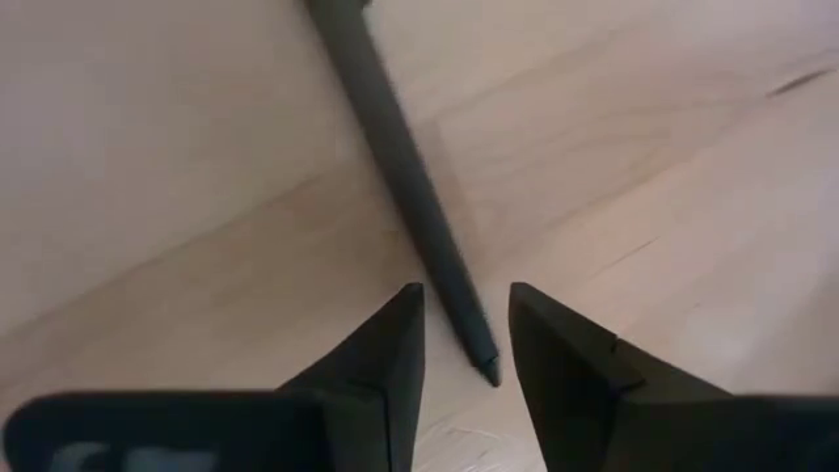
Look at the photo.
what move, relative to the hand itself, reaches the black pen at (408,177)
I need it in cm. No need to be exact. Spell it out.
left one centimetre, up three centimetres, forward zero centimetres
